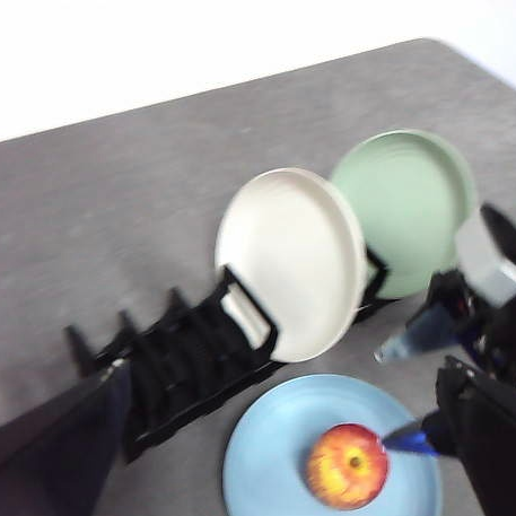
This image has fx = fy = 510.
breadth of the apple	0.070 m.
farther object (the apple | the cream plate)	The cream plate.
